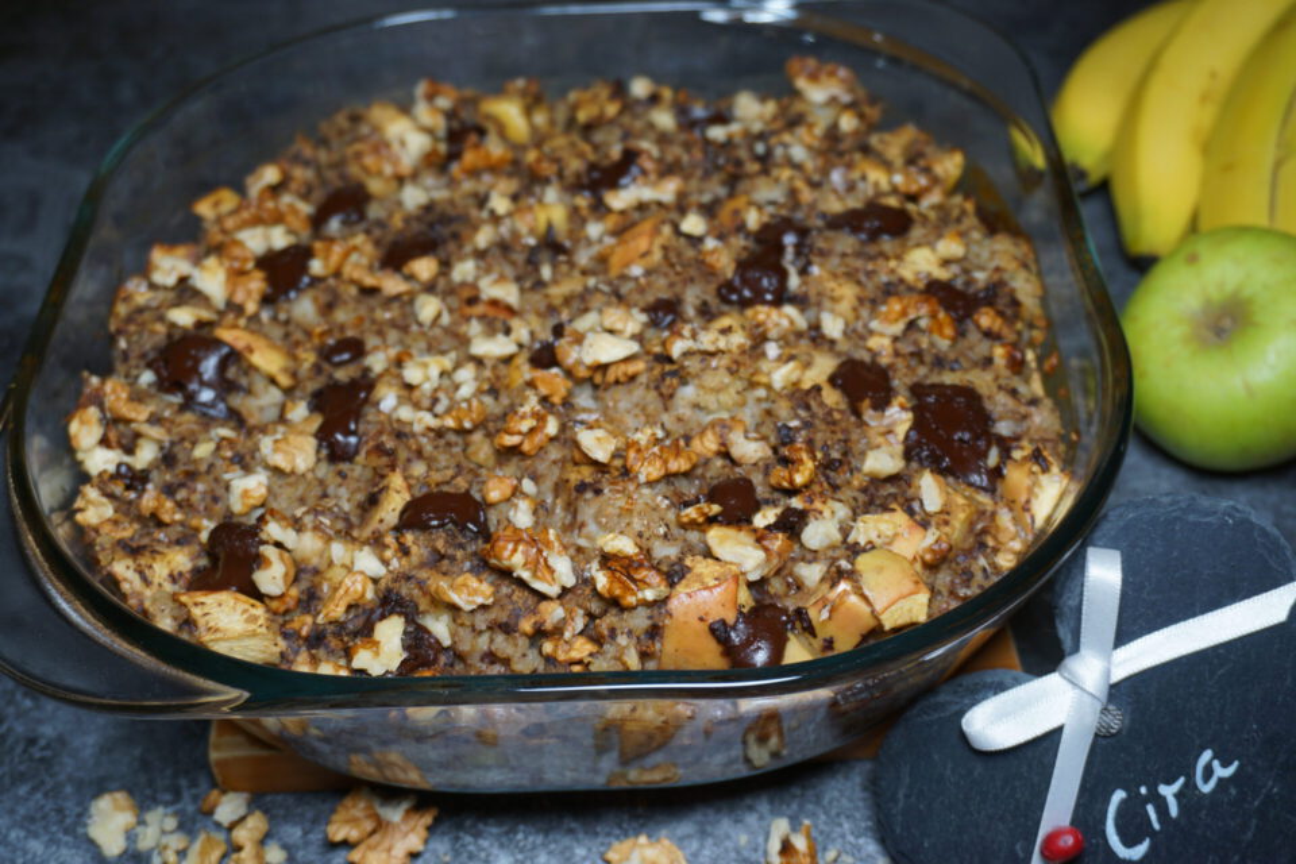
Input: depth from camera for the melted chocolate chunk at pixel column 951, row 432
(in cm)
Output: 43.7
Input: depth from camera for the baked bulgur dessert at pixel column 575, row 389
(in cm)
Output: 45.3
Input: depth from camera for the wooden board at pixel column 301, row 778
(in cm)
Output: 45.0
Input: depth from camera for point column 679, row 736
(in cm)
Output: 40.5
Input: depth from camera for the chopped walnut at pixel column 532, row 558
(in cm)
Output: 41.4
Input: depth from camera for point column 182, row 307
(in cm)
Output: 47.6
